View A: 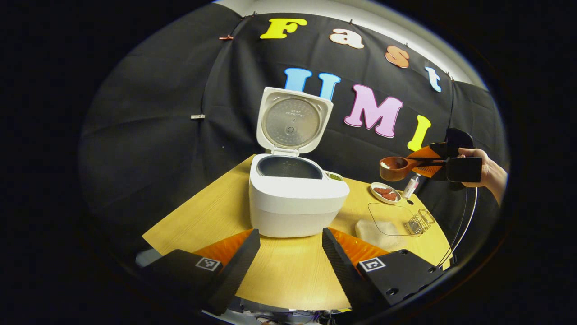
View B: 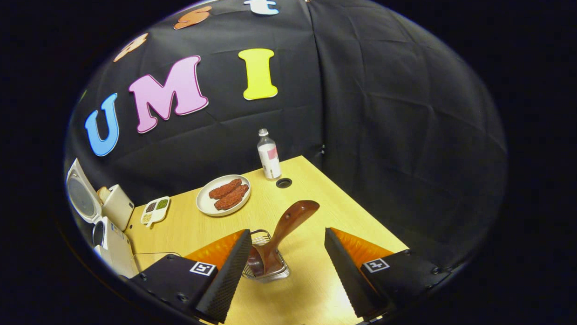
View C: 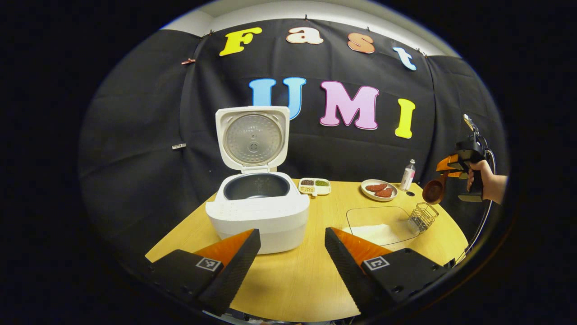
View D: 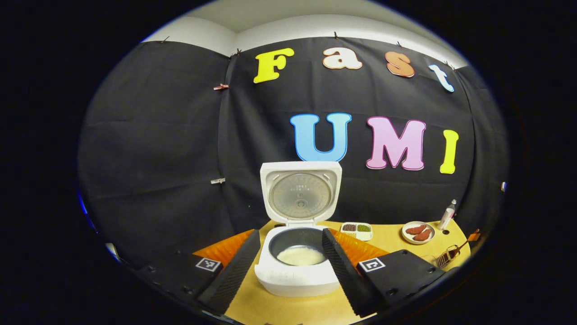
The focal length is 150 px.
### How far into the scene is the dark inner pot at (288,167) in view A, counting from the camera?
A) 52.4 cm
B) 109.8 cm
A

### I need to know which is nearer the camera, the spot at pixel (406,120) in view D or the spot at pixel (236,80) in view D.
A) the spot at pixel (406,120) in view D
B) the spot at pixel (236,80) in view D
A

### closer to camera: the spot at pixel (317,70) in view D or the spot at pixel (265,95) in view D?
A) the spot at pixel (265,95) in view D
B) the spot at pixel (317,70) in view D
B

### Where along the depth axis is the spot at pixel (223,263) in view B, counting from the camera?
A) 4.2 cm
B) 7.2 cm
B

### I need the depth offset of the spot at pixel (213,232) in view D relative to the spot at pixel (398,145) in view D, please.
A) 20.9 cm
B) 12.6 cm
A

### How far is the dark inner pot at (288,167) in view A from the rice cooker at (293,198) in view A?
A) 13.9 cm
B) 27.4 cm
B

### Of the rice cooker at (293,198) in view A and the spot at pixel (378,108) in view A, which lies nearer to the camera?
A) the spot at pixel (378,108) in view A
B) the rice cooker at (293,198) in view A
B

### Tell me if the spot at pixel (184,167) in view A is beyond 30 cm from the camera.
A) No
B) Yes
B

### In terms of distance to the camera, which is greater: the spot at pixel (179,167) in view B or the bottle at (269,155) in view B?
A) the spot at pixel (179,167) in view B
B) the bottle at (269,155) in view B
A

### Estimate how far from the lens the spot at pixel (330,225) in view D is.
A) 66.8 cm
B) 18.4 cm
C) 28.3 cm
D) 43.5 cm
A

